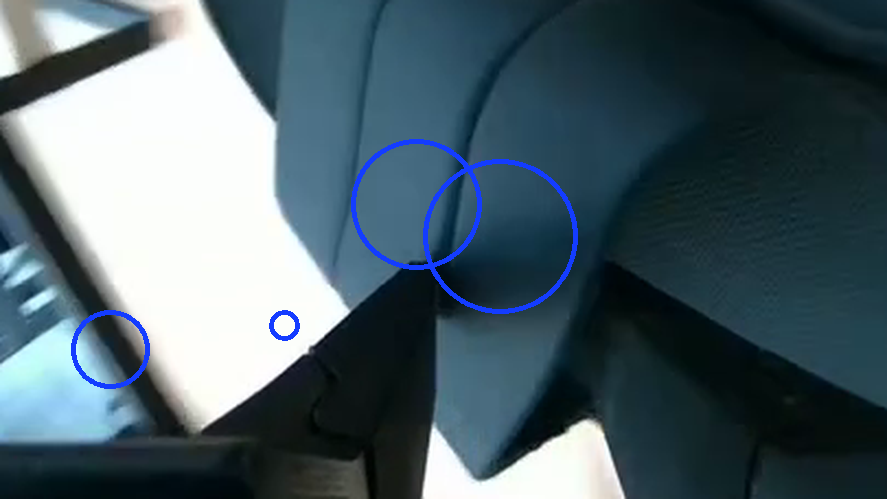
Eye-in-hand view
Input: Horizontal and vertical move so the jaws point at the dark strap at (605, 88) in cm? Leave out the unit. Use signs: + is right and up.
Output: [1.2, 3.3]
